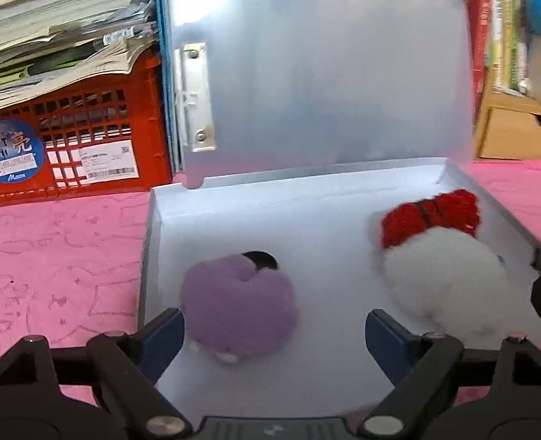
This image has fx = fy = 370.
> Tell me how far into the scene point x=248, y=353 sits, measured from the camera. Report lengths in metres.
0.198 metres.
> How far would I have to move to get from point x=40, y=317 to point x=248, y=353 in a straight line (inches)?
6.5 inches.
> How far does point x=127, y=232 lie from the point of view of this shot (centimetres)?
31.3 centimetres.
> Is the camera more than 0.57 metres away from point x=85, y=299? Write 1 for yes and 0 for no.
0
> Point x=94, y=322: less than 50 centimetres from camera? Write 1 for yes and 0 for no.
1
